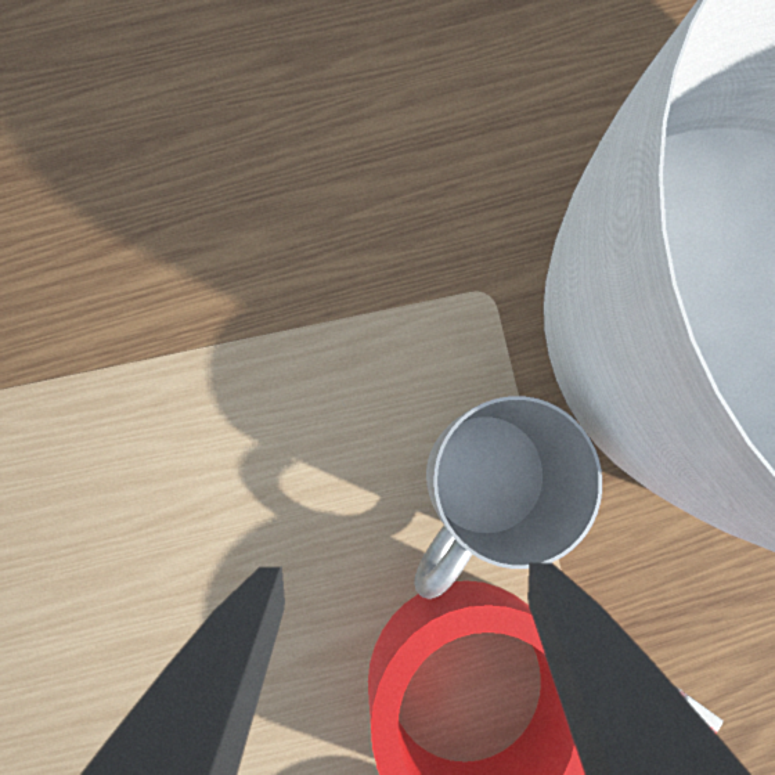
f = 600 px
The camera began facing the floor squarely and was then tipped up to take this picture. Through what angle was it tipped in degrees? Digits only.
7

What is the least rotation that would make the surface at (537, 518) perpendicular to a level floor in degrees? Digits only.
7

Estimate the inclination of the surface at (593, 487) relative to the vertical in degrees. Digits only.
3

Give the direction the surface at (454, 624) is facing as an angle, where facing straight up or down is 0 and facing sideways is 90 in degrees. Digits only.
0

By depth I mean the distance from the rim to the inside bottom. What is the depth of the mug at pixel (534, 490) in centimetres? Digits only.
6.0

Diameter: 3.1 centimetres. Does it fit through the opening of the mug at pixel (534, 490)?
Yes

